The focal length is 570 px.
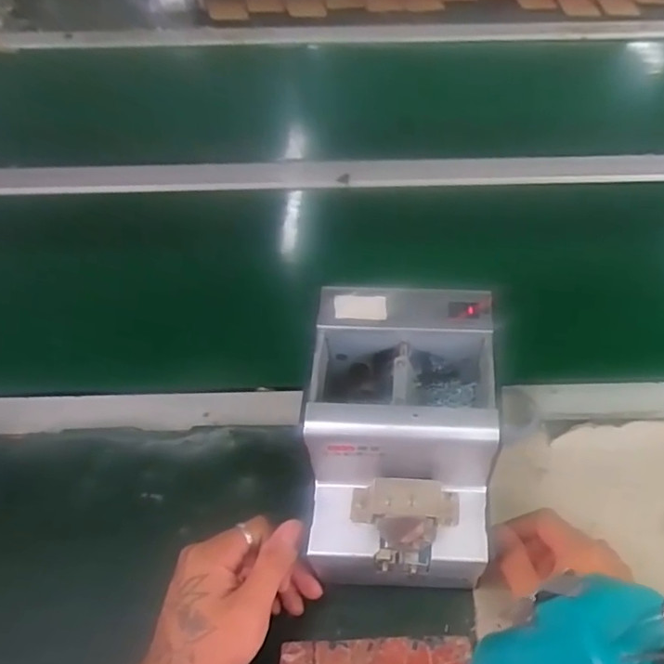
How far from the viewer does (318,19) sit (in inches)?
39.17

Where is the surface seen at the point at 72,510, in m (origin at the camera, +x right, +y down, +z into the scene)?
(-0.205, 0.148, 0.462)

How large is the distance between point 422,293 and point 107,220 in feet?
2.197

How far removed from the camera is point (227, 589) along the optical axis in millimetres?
355

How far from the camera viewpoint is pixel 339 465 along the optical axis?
0.395 meters

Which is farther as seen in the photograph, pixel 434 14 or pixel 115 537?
pixel 434 14

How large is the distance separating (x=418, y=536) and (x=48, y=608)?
28.9cm

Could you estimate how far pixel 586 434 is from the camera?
1.548ft

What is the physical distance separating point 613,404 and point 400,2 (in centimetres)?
79.9

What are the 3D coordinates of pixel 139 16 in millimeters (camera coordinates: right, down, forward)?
(-273, -448, 987)

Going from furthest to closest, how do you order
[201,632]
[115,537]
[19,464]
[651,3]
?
[651,3]
[19,464]
[115,537]
[201,632]

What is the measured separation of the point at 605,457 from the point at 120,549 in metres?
0.415

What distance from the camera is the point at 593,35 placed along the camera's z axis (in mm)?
913

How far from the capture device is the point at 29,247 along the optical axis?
0.861 metres

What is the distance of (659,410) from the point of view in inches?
18.86

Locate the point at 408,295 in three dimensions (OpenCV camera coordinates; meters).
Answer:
(0.055, -0.021, 0.400)

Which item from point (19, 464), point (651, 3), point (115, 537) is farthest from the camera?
point (651, 3)

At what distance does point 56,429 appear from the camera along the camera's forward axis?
1.742 ft

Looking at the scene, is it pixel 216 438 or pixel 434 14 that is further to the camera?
pixel 434 14

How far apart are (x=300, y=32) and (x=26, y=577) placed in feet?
2.737

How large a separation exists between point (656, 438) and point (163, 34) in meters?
0.899

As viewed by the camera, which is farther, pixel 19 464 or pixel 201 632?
pixel 19 464

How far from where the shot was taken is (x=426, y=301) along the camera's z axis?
397 millimetres
